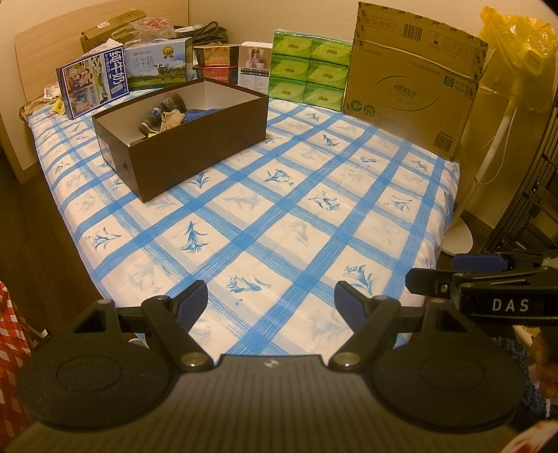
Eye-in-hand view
Is the white milk carton at column 159, row 64 nearer than 0.4 m to the camera or not? Return a boolean. -> false
Give me the depth of the spot at column 378, row 183. -> around 0.536 m
i need the depth for the big cardboard box at column 414, row 76 -> around 0.577 m
Report the depth value at the spot at column 144, row 99. -> around 0.541 m
Compute the norm of the vector from the blue milk carton at column 93, row 81 to the white milk carton at column 159, row 64. -> around 0.280 m
How far away does the spot at column 300, row 211 sit from the point where this was shot? -> around 0.454 m
depth of the blue milk carton at column 93, row 81 -> around 0.718 m
what is distance of the spot at column 280, row 161 to the camera -> around 0.559 m
